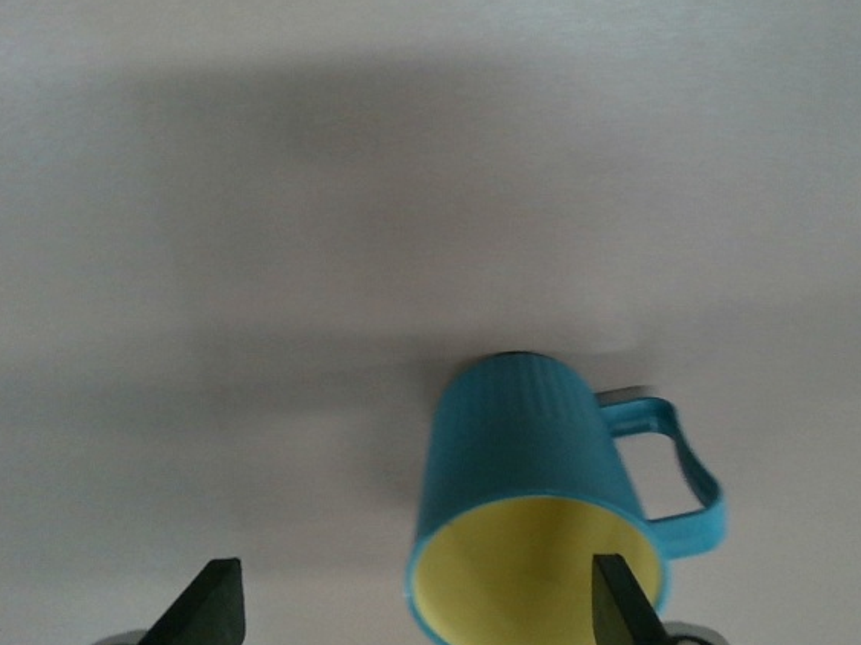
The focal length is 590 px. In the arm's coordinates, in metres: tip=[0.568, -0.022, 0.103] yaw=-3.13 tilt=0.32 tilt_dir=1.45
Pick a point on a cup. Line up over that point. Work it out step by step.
Cup: at (531, 494)
Spot straight below the gripper: (425, 514)
Error right in the image ~ 0.031 m
Error up in the image ~ 0.014 m
Image right, in the arm's axes = (cos(yaw), sin(yaw)) = (cos(-3.13), sin(-3.13)) = (-1.000, -0.012)
Image up, in the arm's axes = (-sin(yaw), cos(yaw)) = (0.012, -1.000)
Move = error right * image right + error up * image up = 0.031 * (-1.000, -0.012) + 0.014 * (0.012, -1.000) = (-0.031, -0.014) m
Target = tip + move = (0.568, -0.022) + (-0.031, -0.014) = (0.537, -0.036) m
Length of the move = sqrt((-0.031)**2 + (-0.014)**2) = 0.034 m
Lined up already (within 0.02 m)? 0.034 >= 0.02, so no
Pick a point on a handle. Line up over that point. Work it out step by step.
Handle: at (690, 532)
Spot straight below the gripper: (425, 514)
Error right in the image ~ 0.085 m
Error up in the image ~ -0.012 m
Image right, in the arm's axes = (cos(yaw), sin(yaw)) = (cos(-3.13), sin(-3.13)) = (-1.000, -0.012)
Image up, in the arm's axes = (-sin(yaw), cos(yaw)) = (0.012, -1.000)
Move = error right * image right + error up * image up = 0.085 * (-1.000, -0.012) + (-0.012) * (0.012, -1.000) = (-0.085, 0.011) m
Target = tip + move = (0.568, -0.022) + (-0.085, 0.011) = (0.483, -0.011) m
Length of the move = sqrt((-0.085)**2 + 0.011**2) = 0.086 m
Lined up already (within 0.02 m)? 0.086 >= 0.02, so no
